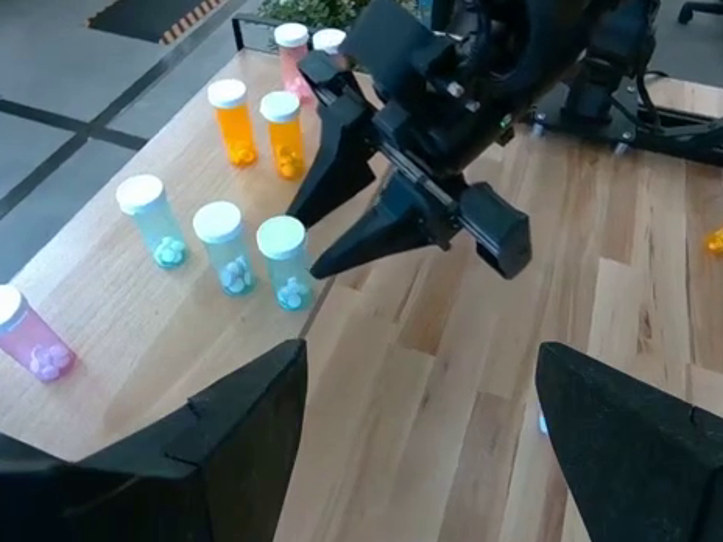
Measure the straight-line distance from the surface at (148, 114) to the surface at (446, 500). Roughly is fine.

82in.

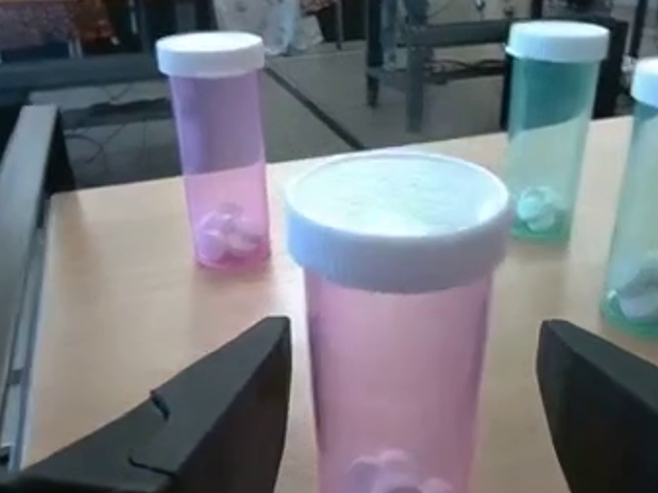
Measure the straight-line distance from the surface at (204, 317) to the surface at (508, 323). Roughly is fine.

3in.

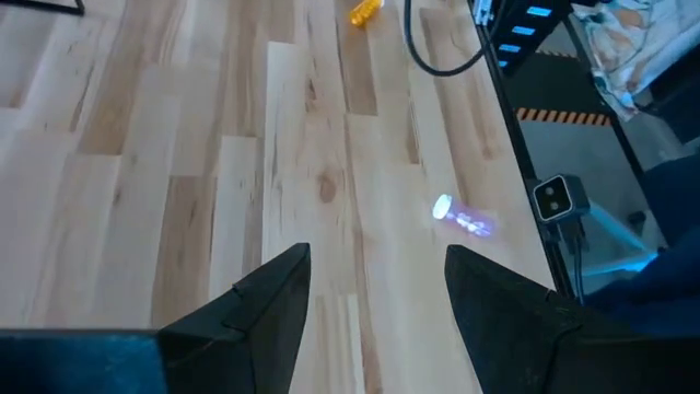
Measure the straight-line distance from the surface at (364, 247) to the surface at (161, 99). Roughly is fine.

10in.

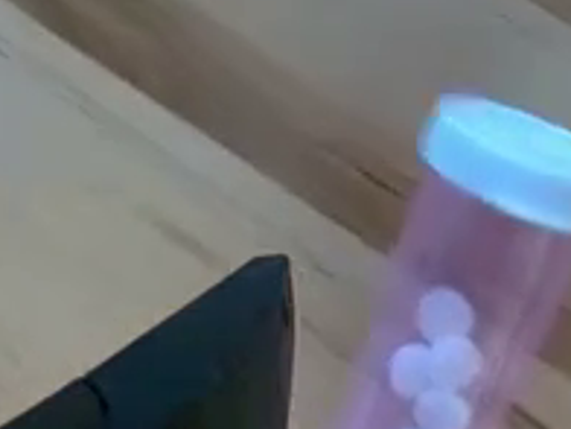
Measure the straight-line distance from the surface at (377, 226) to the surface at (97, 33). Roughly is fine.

2in.

